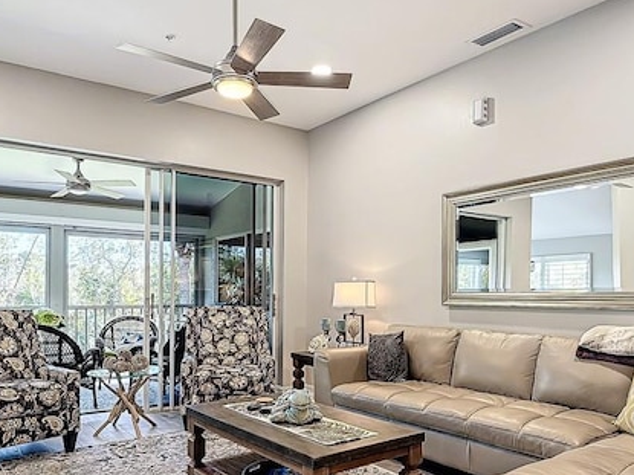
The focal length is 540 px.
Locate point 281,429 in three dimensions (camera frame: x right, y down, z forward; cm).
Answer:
(-18, 98, 266)

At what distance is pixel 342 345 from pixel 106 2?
3378mm

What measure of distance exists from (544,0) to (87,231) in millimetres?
6819

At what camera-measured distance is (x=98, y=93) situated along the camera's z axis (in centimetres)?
479

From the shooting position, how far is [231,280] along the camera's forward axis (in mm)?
5697

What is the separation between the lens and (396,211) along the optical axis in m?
5.02

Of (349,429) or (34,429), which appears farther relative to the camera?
(34,429)

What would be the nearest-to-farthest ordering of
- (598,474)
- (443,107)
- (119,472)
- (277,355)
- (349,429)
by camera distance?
(598,474)
(349,429)
(119,472)
(443,107)
(277,355)

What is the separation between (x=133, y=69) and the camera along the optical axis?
4.51 metres

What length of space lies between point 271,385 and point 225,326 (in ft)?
2.33

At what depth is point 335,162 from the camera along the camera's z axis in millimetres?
5784

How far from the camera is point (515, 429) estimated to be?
2810 millimetres

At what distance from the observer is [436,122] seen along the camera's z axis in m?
4.70

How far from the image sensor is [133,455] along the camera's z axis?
142 inches

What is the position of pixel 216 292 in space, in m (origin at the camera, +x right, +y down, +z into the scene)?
(-1.05, 0.58, 5.57)

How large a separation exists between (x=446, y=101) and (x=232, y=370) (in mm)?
2841

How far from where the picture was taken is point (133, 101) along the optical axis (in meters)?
4.98

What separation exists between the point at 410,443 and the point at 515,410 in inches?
33.6

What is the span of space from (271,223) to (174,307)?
4.80 feet

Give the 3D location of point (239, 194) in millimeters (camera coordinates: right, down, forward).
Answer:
(-844, -447, 5871)

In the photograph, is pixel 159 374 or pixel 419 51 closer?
pixel 419 51

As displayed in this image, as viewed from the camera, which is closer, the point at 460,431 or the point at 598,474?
the point at 598,474

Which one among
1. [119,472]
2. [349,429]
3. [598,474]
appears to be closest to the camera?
[598,474]
